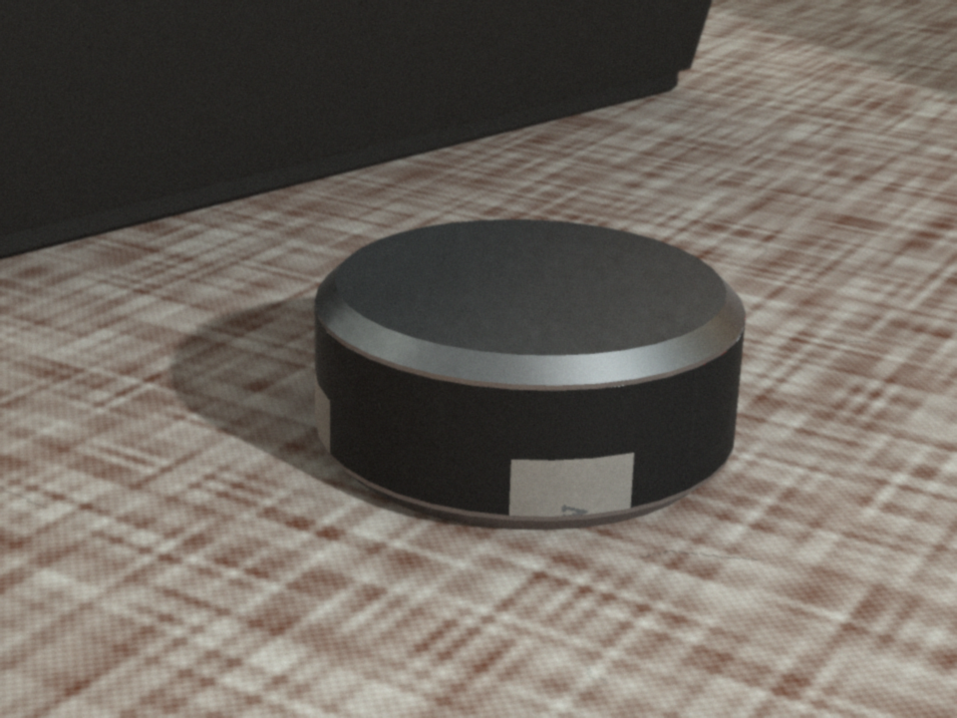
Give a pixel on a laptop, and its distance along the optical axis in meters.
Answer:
(289,93), 0.499 meters

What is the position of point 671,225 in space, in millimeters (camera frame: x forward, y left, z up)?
(499, -54, 37)

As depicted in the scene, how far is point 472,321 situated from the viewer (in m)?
0.332

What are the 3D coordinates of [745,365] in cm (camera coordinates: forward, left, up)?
(40.7, -6.1, -0.1)

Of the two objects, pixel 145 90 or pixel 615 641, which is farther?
pixel 145 90

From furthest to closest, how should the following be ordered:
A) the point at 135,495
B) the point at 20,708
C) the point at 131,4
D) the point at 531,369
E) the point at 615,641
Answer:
1. the point at 131,4
2. the point at 135,495
3. the point at 531,369
4. the point at 615,641
5. the point at 20,708

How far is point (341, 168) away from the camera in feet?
1.746

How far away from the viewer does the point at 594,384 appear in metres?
0.317

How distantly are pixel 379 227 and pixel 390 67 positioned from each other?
0.059 metres

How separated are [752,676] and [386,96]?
0.283m

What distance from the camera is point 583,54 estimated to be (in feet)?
1.929

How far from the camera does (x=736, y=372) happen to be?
345 mm

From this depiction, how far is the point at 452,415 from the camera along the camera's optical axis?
32.1cm

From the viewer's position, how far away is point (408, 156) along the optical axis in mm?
553

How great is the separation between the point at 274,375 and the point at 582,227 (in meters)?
0.075

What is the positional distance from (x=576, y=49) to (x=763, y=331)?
18.6 centimetres

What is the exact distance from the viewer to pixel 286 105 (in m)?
0.501

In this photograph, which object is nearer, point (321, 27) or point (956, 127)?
point (321, 27)
